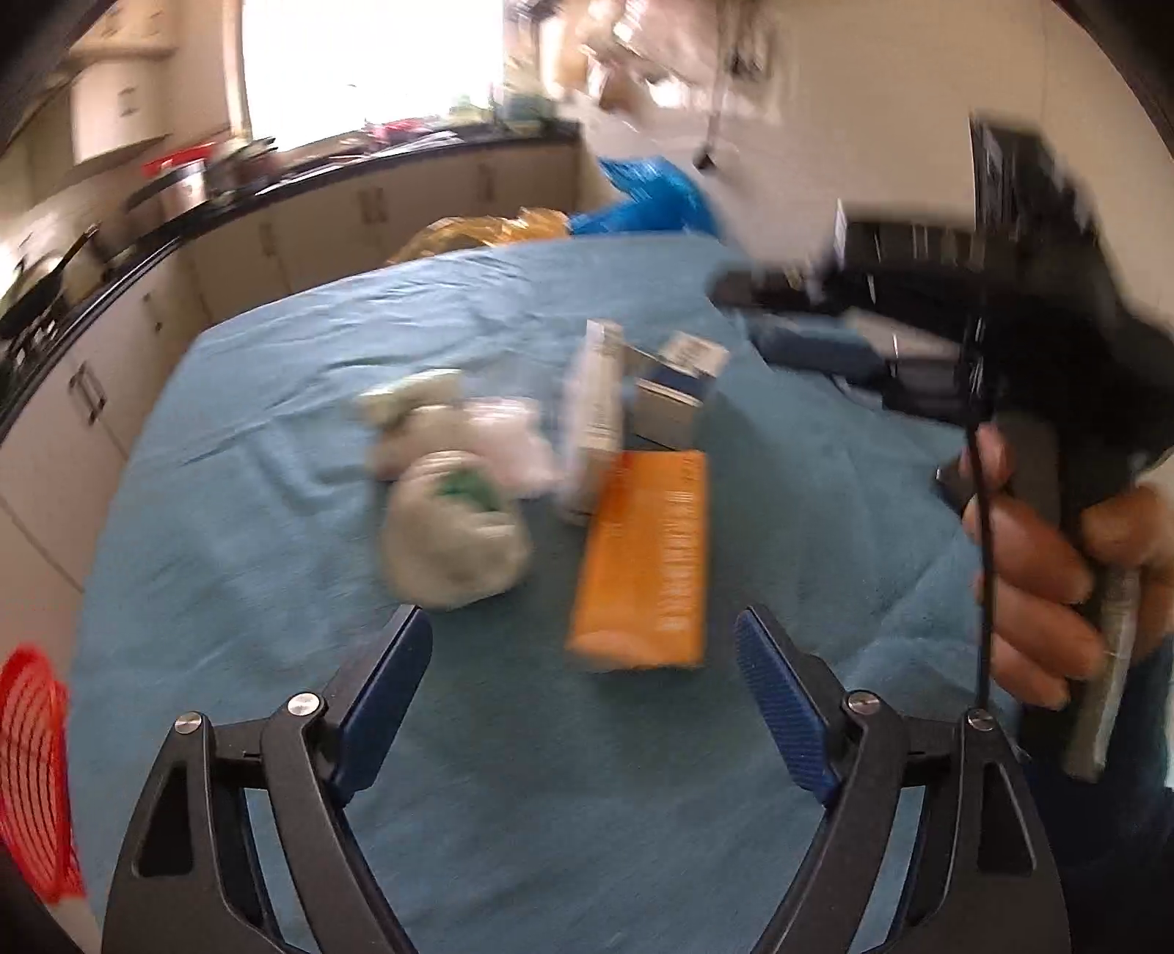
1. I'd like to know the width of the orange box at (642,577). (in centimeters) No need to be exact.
I'd estimate 5cm.
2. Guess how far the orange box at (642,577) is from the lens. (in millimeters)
About 172mm.
